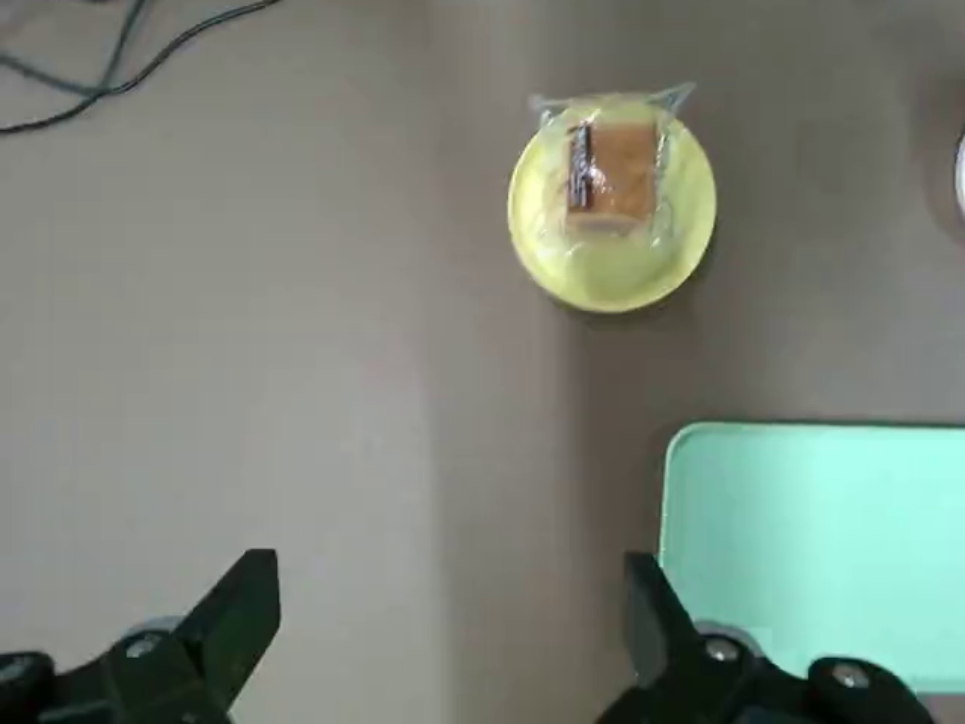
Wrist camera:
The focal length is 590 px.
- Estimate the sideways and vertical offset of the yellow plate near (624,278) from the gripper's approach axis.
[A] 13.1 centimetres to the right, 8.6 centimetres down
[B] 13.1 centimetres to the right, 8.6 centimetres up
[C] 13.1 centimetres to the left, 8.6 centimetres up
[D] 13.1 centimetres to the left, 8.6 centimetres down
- B
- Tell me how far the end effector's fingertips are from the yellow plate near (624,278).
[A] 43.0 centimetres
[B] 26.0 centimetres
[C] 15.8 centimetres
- A
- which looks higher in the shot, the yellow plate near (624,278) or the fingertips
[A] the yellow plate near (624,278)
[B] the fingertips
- A
